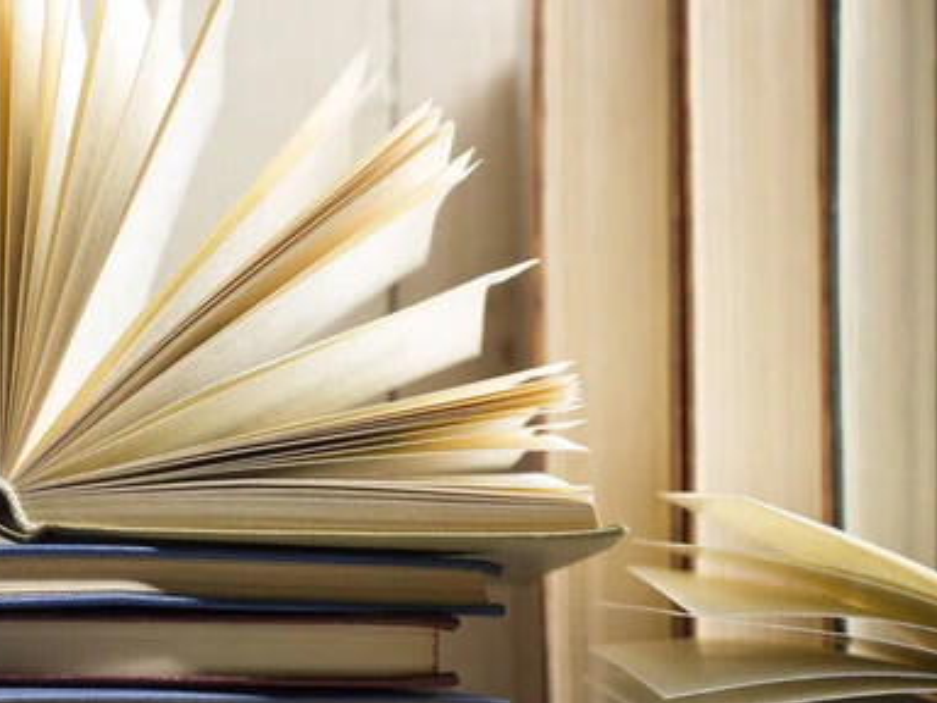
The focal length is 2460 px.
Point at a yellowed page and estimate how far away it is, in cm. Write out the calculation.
Pixel: (320, 377)
Endpoints: (81, 465), (525, 264)
Span in the image = √((525 − 81)² + (465 − 264)²) = 487 px
Actual span ≈ 12.1 cm
Depth = focal length × actual span ÷ span in the image = 2460 × 12.1 ÷ 487 = 61.1 cm
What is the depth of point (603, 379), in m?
0.717
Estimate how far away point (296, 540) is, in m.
0.569
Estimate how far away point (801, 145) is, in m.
0.704
